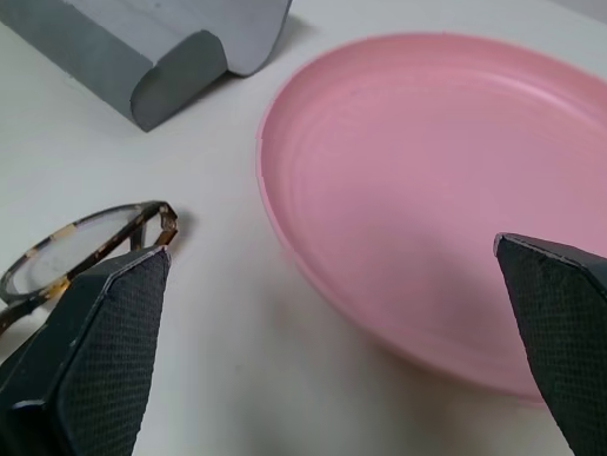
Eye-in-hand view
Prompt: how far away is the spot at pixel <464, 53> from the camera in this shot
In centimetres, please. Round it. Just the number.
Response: 26

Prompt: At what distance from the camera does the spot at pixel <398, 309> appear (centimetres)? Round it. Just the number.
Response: 17

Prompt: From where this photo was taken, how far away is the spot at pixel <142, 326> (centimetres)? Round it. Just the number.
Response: 8

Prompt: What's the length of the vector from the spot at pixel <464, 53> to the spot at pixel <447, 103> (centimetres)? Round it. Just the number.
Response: 3

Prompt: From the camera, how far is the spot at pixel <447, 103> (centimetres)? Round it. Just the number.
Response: 26

